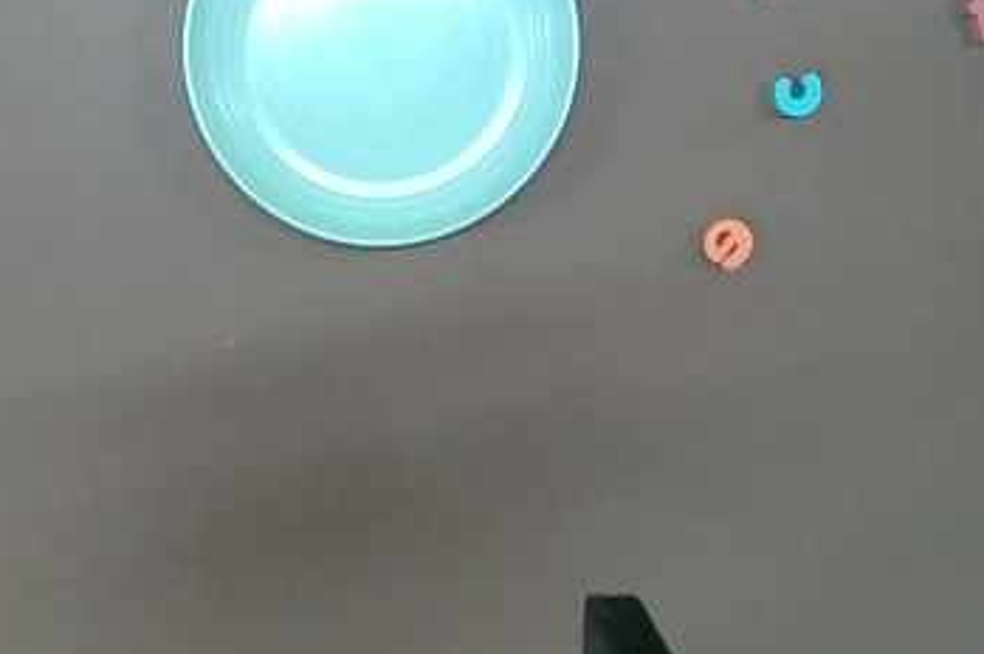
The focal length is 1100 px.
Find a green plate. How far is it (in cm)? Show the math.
Pixel: (384, 32)
Edge pixels: (184, 47), (576, 47)
Size in the image = 576 - 184 = 392 px
Actual size ≈ 19.6 cm
Depth = focal length · actual size / size in the image = 1100 · 19.6 / 392 = 55.0 cm
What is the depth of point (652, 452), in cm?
59.1
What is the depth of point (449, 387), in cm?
58.7
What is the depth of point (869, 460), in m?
0.591
